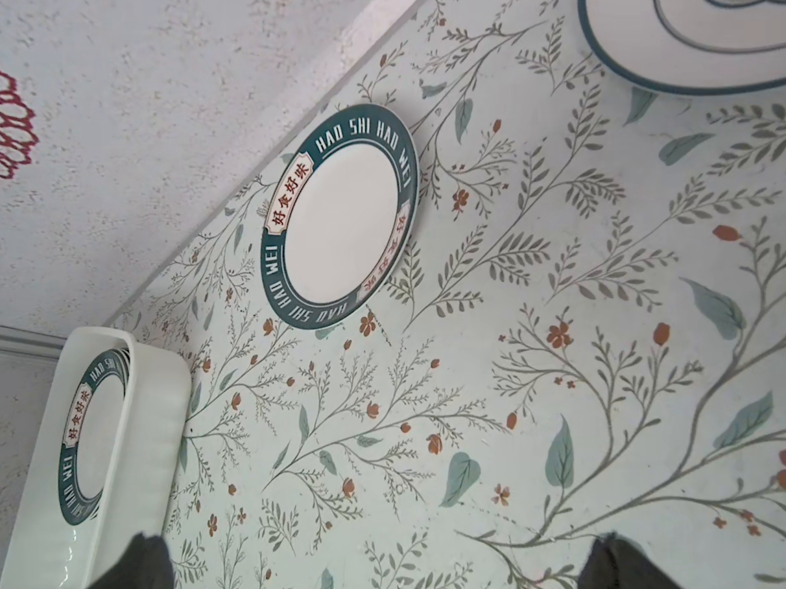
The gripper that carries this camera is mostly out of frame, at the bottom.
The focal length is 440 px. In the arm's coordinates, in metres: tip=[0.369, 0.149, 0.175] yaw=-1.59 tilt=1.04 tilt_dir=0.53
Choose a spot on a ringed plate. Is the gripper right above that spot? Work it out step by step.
Ringed plate: at (779, 6)
Where the gripper would land: (600, 523)
Offset right in the picture: about 0.116 m
Offset up in the picture: about 0.208 m
Picture right, in the arm's axes = (cos(yaw), sin(yaw)) = (cos(-1.59), sin(-1.59)) = (-0.019, -1.000)
Picture up, in the arm's axes = (-sin(yaw), cos(yaw)) = (1.000, -0.019)
Move = offset right * picture right + offset up * picture up = 0.116 * (-0.019, -1.000) + 0.208 * (1.000, -0.019) = (0.206, -0.120) m
Goal = tip + move = (0.369, 0.149) + (0.206, -0.120) = (0.575, 0.029) m
Distance to move = sqrt(0.206^2 + (-0.120)^2) = 0.238 m
Lined up (within 0.02 m)? 0.238 >= 0.02, so no
